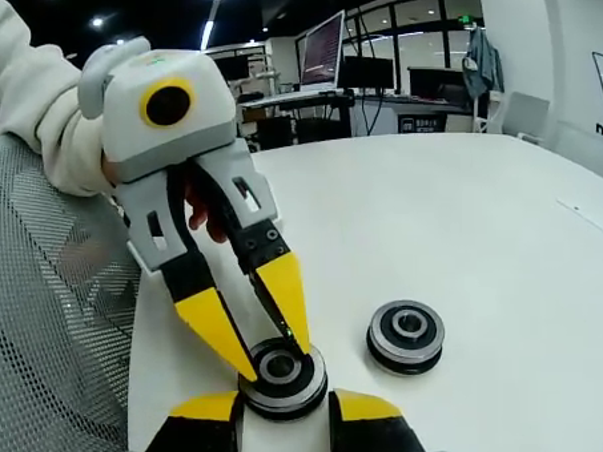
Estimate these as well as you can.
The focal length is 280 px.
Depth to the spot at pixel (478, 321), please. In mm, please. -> 149
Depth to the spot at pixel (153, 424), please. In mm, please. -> 102
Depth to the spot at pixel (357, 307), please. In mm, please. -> 172
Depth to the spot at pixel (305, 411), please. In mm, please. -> 105
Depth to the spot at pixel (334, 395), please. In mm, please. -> 96
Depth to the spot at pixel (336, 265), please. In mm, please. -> 214
